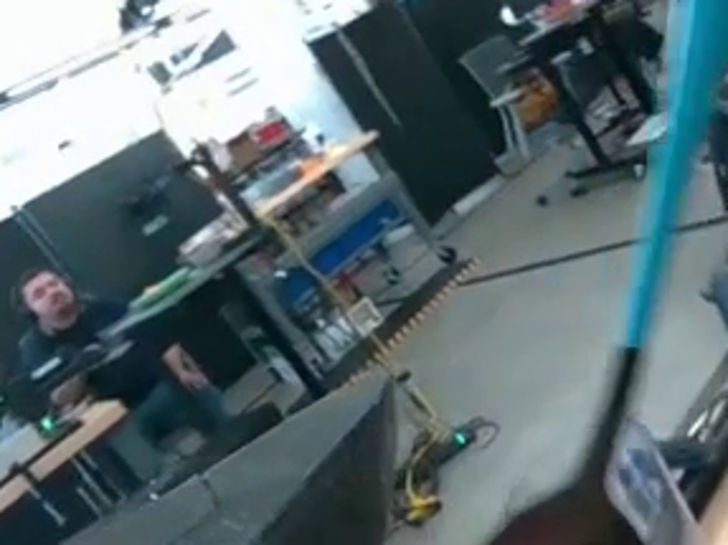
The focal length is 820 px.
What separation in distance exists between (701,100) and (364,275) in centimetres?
485.5

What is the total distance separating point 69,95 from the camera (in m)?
4.36

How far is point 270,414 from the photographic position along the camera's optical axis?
8.458 feet

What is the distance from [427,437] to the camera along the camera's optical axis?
10.054 feet

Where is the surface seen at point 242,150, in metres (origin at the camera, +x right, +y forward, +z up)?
(-0.640, 4.680, 0.668)

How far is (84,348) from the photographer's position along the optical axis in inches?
122.36

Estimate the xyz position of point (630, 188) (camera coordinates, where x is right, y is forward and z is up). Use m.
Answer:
(1.413, 4.196, 0.445)

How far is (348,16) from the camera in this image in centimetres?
497.7

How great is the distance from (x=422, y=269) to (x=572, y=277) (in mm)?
1380

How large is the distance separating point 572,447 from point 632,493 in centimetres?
214.3

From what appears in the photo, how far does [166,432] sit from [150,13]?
2.60m

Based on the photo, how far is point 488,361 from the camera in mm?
3381

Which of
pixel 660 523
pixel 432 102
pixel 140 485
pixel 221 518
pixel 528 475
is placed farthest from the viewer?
pixel 432 102

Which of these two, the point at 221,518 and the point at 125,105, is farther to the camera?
the point at 125,105

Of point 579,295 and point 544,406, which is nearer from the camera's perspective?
point 544,406

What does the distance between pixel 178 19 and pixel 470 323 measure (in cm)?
234.7

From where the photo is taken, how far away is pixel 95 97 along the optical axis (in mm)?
4406

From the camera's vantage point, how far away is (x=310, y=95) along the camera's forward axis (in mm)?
4912

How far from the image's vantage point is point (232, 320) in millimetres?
3769

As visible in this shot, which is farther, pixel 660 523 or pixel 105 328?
pixel 105 328

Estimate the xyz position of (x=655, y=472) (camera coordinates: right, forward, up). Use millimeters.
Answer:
(139, 377, -96)

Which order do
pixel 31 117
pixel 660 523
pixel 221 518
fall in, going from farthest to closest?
pixel 31 117 → pixel 660 523 → pixel 221 518
